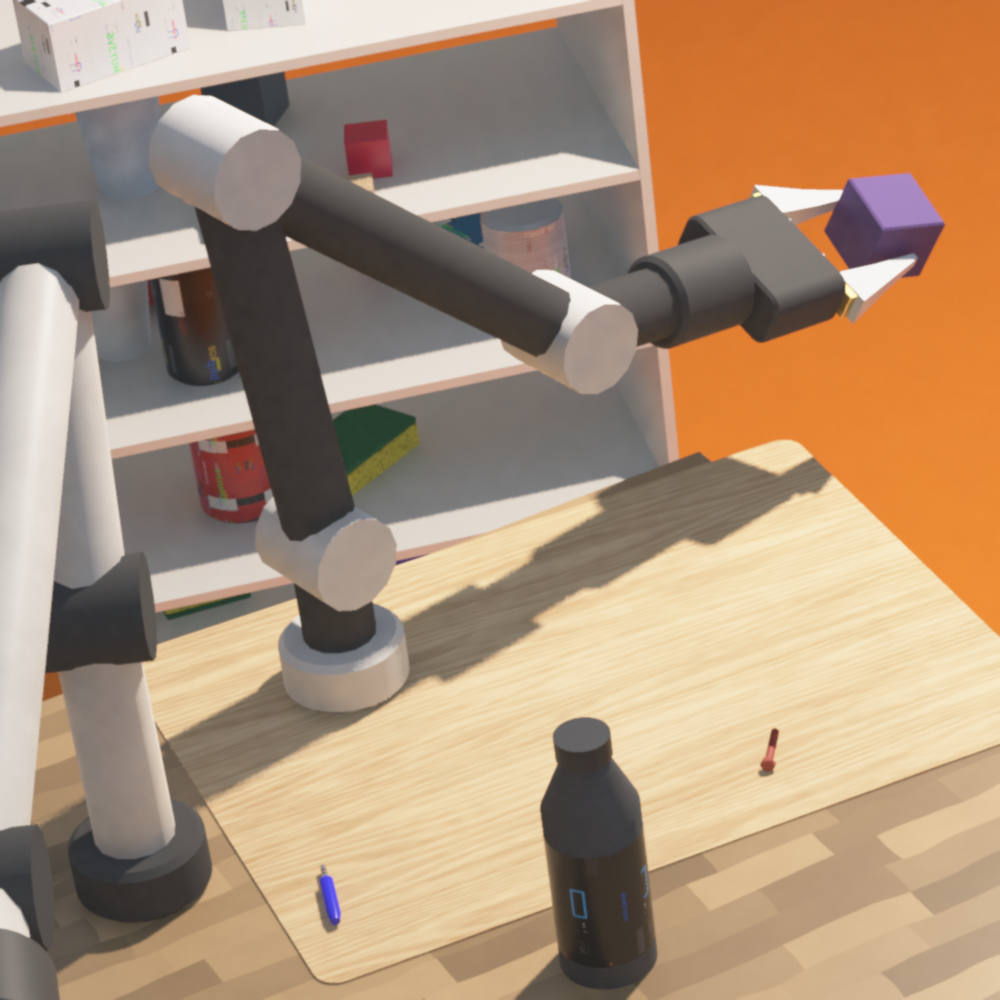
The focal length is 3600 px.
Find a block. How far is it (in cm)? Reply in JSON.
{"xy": [883, 222], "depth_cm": 228.6}
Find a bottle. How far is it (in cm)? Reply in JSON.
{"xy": [597, 861], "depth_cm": 185.6}
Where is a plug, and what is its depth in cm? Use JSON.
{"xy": [329, 897], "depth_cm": 197.8}
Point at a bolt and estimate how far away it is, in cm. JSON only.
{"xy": [770, 751], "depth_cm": 204.8}
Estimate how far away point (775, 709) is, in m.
2.092
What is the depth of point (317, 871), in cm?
201.2
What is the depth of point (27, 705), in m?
1.722
